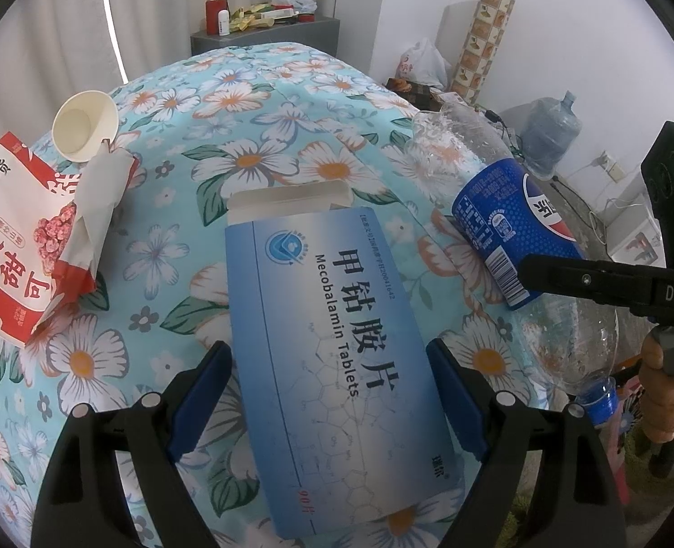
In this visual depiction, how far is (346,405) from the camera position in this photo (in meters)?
0.09

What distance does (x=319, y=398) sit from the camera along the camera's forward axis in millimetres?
86

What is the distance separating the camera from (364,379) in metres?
0.09

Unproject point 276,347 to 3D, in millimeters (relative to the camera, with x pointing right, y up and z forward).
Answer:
(-21, -26, 93)

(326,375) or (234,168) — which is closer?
(326,375)

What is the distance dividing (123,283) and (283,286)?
0.11 metres

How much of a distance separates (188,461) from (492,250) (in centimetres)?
19.4

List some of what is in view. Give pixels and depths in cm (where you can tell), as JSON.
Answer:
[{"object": "red snack bag", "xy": [12, 250]}, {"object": "crumpled tissue", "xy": [98, 209], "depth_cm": 10.1}, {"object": "blue-and-white tablet box", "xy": [332, 358], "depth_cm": 9.4}, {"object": "flowered tablecloth", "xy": [246, 97], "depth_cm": 22.9}, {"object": "paper cup", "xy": [84, 126]}]

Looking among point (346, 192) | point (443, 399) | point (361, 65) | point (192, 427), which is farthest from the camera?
point (361, 65)

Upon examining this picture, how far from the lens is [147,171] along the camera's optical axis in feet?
0.55

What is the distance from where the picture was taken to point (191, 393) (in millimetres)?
76

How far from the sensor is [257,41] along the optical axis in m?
0.66

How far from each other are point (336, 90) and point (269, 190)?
19.0cm

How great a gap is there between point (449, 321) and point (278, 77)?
1.003ft

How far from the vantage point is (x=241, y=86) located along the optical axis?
0.24 metres

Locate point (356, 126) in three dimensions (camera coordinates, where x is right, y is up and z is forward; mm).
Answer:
(19, 134, 228)

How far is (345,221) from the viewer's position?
0.12 m

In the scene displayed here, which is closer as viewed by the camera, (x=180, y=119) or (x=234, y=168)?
(x=234, y=168)
